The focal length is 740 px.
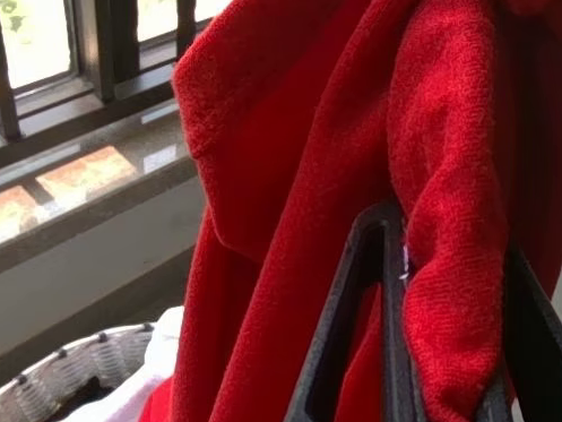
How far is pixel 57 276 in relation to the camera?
96.3cm

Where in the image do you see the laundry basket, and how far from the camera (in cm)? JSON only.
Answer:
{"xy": [9, 401], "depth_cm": 66.8}

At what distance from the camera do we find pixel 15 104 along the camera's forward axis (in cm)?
87.8

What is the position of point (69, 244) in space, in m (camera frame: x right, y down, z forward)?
(-0.257, 0.043, 0.940)

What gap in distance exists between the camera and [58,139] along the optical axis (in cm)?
94.2

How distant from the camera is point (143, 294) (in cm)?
113.4

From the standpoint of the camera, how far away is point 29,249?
892 mm

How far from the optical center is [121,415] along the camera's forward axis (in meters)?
0.65

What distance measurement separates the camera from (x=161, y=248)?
108.9 centimetres

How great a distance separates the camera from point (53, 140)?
3.072 ft

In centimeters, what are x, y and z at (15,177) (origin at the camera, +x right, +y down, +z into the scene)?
(-31.2, -3.9, 91.5)
